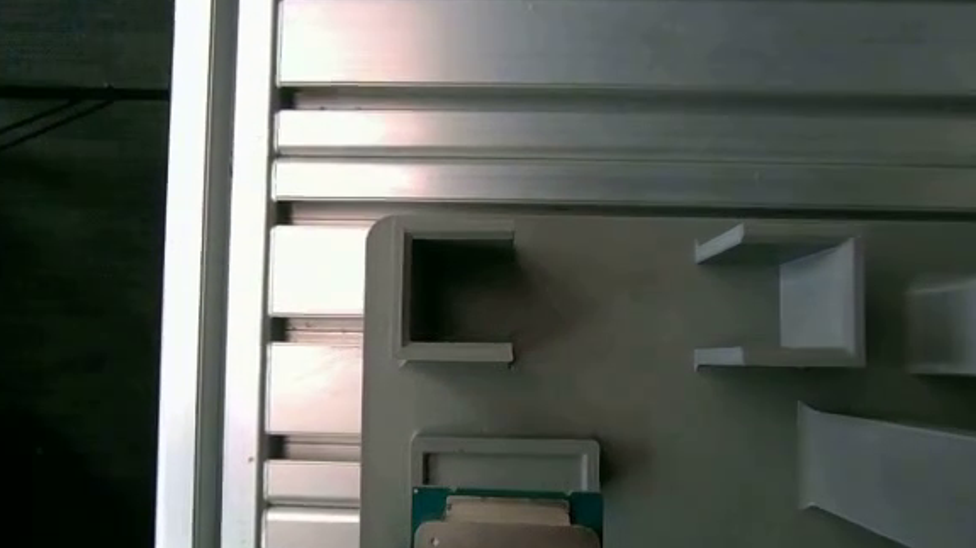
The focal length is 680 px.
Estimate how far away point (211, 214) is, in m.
0.23
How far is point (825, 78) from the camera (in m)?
0.23
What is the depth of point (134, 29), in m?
1.11
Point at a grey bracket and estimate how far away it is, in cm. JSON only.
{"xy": [818, 258], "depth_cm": 19.3}
